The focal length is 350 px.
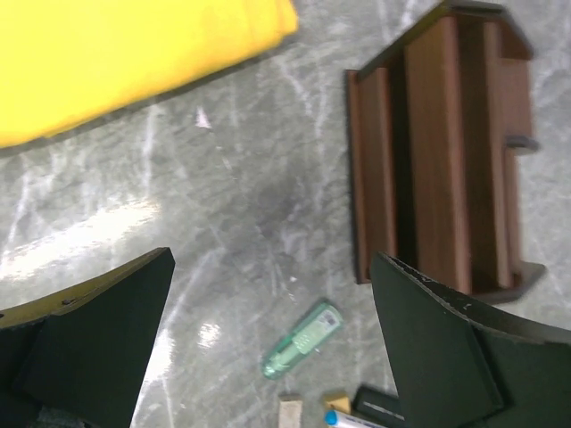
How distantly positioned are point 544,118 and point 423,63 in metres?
0.274

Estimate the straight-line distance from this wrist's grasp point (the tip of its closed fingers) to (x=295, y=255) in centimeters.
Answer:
17.4

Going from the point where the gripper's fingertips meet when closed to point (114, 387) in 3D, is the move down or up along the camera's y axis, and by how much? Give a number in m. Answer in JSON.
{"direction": "down", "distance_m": 0.032}

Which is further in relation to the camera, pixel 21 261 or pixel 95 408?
pixel 21 261

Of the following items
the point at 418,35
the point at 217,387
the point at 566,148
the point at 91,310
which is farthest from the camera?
the point at 566,148

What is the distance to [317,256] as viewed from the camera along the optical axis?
12.88 inches

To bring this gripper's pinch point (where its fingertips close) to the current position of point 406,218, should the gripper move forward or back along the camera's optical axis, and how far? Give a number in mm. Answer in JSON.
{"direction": "forward", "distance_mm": 112}

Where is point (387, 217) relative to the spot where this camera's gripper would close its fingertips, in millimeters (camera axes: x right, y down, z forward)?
(89, -17, 130)

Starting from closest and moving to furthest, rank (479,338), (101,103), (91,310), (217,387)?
(479,338) → (91,310) → (101,103) → (217,387)

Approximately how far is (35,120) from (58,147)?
33 mm

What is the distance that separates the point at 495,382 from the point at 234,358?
0.275 m

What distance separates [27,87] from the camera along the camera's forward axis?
0.778ft

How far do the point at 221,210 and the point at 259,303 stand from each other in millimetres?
89

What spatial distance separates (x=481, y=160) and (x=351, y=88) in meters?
0.135

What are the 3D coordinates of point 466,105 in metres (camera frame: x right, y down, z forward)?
(0.124, -0.075, 0.235)

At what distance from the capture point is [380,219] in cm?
28.9

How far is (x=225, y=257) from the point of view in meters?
0.305

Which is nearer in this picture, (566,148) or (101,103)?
(101,103)

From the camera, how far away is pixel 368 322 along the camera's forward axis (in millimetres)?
341

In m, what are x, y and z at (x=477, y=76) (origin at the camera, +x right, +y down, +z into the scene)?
(0.127, -0.092, 0.227)

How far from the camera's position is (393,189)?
278mm

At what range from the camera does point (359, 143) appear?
316 millimetres

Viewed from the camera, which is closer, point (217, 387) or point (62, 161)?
point (62, 161)

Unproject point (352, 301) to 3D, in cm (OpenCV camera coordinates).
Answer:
(6.6, 8.3, 33.7)

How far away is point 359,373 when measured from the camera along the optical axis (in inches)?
13.35

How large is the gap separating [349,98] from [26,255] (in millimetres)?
297

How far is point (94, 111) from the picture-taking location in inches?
10.04
